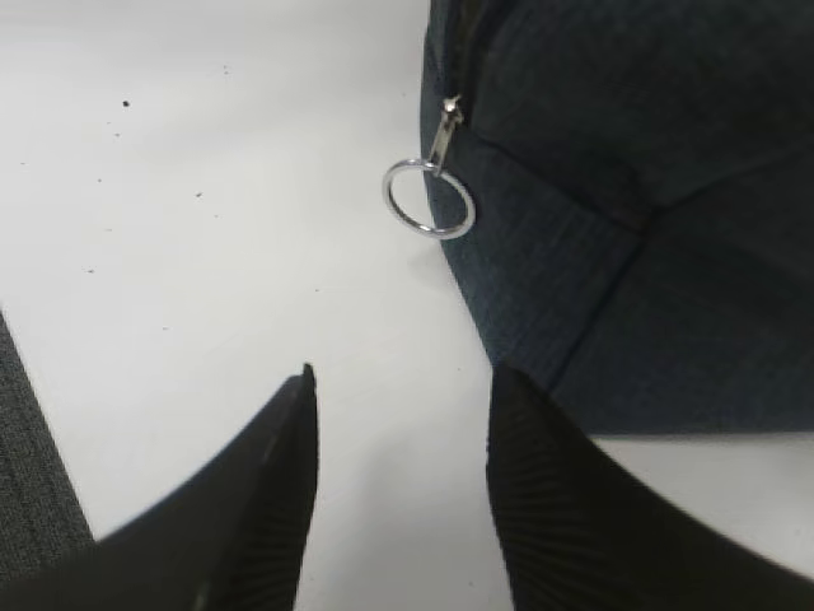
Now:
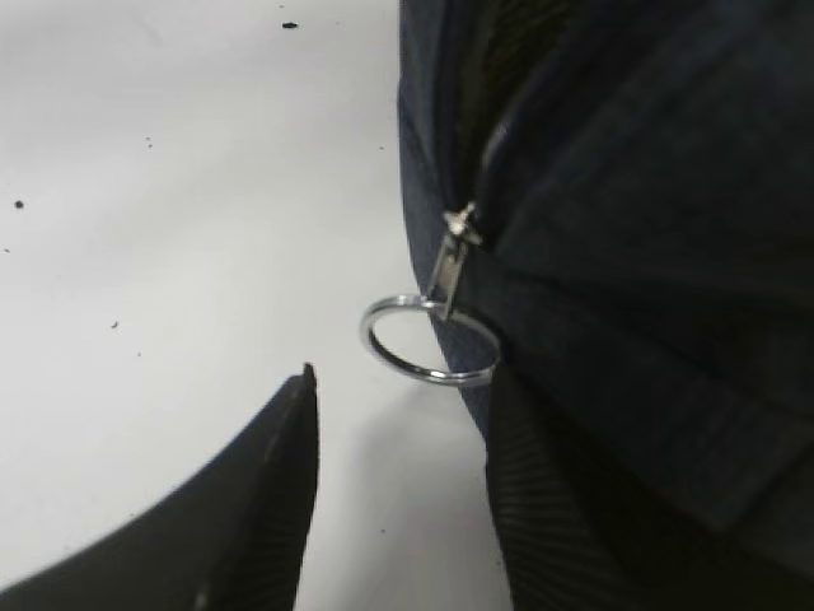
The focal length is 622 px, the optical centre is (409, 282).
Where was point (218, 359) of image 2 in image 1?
[272, 226]
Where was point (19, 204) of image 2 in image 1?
[126, 103]
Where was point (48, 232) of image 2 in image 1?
[149, 124]
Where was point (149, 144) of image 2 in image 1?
[227, 69]
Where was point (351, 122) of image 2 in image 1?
[385, 71]
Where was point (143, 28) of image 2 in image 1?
out of view
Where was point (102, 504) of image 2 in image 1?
[186, 307]
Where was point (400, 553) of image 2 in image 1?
[389, 365]
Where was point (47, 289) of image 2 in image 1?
[148, 164]
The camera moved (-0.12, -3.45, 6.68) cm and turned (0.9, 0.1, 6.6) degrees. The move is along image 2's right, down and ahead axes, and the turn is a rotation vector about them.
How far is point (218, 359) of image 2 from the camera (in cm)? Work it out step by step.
Match in image 1: (272, 226)
Lens distortion: small
With the camera's turn undone = (272, 226) rotated by (-0.9, -0.1, -6.6) degrees = (266, 252)
Disparity in y = 252 − 359 = -107 px
Pixels from centre = 252 − 282 = -30 px
Depth = (focal length × move down − pixels from centre × move ahead) / disparity = (622 × (-3.45) − (-30) × 6.68) / (-107) = (-2145.9 − (-200.4)) / (-107) = -1945.5 / (-107) = 18.2 cm
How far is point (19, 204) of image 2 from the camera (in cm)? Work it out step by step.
Match in image 1: (126, 103)
Lens distortion: small
With the camera's turn undone = (126, 103) rotated by (-0.9, -0.1, -6.6) degrees = (108, 147)
Disparity in x = 108 − 19 = 89 px
Pixels from centre = 108 − 409 = -301 px
Depth = (focal length × move right − pixels from centre × move ahead) / disparity = (622 × (-0.12) − (-301) × 6.68) / 89 = (-74.64 − (-2010.68)) / 89 = 1936.04 / 89 = 21.8 cm
